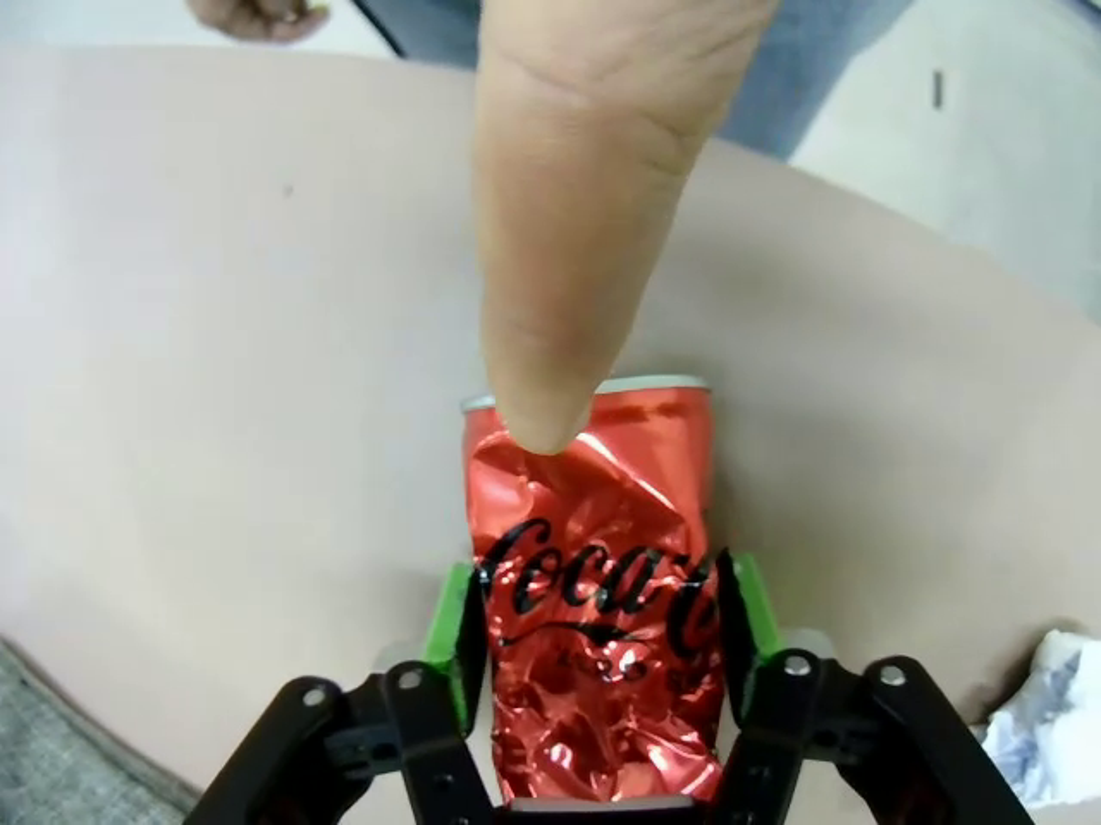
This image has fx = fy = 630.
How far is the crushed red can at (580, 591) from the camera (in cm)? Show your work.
Actual size ≈ 4.3 cm
Endpoints: (486, 596), (716, 586)
Size in the image = sqrt((716 - 486)^2 + (596 - 586)^2) = 230 px
Distance = focal length * actual size / size in the image = 630 * 4.3 / 230 = 11.8 cm
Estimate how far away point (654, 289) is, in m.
0.150
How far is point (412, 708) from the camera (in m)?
0.094
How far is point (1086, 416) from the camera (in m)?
0.130
